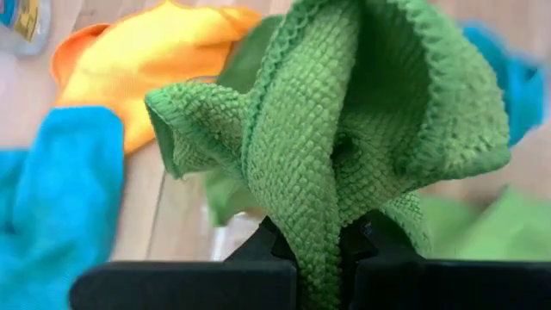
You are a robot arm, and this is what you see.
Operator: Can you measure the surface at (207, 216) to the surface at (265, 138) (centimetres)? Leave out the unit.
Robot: 22.8
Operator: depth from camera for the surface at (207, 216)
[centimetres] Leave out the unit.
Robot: 28.1
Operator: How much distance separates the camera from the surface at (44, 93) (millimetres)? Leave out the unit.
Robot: 314
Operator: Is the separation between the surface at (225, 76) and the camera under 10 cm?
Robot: No
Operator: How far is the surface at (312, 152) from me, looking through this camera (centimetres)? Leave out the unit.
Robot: 6.8
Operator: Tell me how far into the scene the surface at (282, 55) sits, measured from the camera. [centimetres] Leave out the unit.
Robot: 7.1
